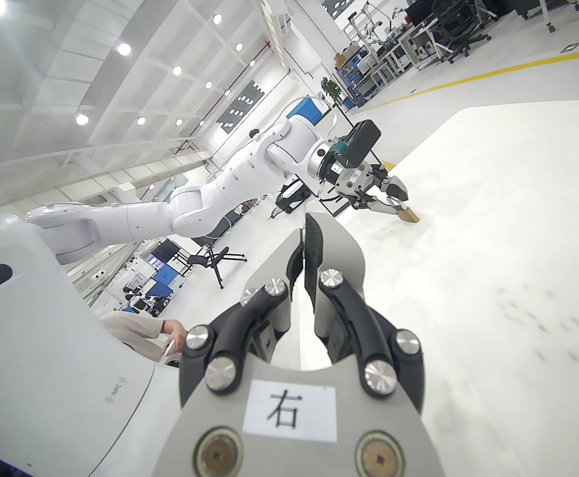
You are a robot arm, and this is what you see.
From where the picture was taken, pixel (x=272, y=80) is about 5.875 m away.
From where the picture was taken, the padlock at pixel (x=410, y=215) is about 0.367 m away.
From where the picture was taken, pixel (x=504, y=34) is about 2.493 m away.
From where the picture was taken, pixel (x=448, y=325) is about 0.224 m away.
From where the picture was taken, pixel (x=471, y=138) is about 0.408 m away.
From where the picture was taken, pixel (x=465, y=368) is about 0.187 m away.
